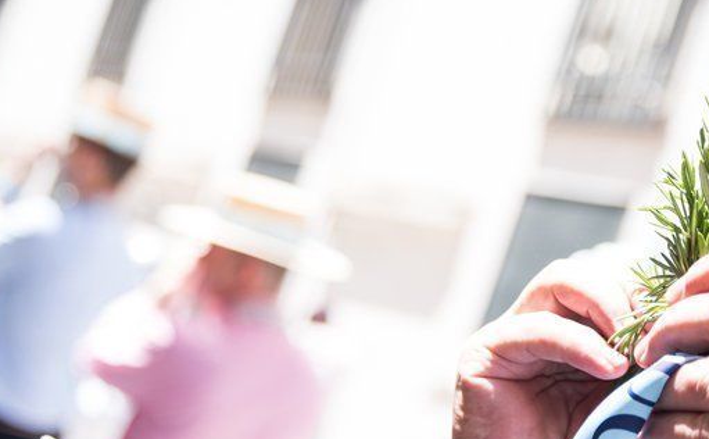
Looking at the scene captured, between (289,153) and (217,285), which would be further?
(289,153)

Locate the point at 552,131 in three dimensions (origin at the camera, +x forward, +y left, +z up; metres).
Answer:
(7.55, -1.22, 0.54)

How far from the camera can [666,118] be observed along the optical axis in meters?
6.87

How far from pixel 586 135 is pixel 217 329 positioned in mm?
4691

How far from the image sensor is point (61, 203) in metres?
3.93

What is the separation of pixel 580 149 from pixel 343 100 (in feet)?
8.62

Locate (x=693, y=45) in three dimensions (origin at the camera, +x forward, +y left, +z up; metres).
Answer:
(6.84, -1.90, 0.98)

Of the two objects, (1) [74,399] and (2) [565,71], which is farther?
(2) [565,71]

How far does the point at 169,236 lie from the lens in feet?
32.3

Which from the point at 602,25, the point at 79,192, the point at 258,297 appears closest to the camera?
the point at 258,297

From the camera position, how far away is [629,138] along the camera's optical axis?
7077 mm

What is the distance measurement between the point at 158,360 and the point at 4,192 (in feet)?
9.22

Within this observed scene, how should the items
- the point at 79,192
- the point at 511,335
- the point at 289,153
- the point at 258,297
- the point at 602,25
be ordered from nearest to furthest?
the point at 511,335 < the point at 258,297 < the point at 79,192 < the point at 602,25 < the point at 289,153

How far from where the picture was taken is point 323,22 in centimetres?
1019

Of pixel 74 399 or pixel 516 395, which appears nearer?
pixel 516 395

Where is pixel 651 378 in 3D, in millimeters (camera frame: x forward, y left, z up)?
(744, -181, -97)

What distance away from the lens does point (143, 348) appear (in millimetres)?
2889

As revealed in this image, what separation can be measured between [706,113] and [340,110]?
8.68 meters

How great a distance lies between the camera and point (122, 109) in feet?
13.6

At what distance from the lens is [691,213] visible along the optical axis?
816mm

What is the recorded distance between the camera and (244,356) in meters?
2.96

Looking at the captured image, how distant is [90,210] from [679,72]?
424cm

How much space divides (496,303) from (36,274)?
10.2 feet
